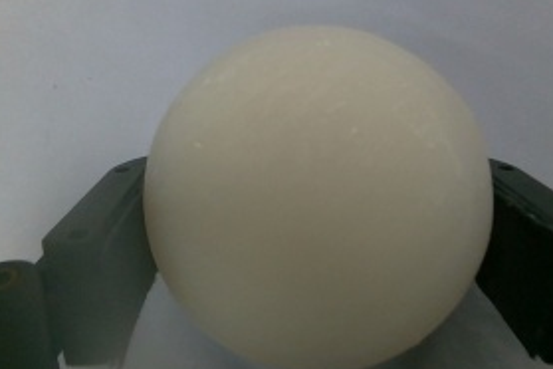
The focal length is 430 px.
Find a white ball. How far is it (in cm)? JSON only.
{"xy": [320, 195], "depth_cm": 6.7}
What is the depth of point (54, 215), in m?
0.121
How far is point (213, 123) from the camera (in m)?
0.070
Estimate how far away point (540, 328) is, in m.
0.070
